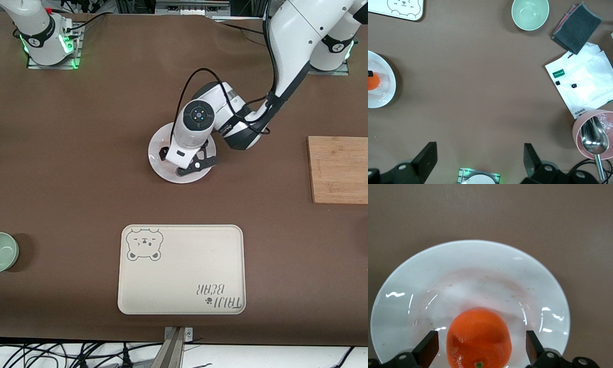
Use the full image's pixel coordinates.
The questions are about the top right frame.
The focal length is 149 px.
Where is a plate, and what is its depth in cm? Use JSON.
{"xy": [383, 88], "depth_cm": 58.9}
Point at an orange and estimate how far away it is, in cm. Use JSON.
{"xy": [372, 83], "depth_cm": 54.3}
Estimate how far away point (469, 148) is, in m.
0.662
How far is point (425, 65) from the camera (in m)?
0.572
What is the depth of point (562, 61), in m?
0.550
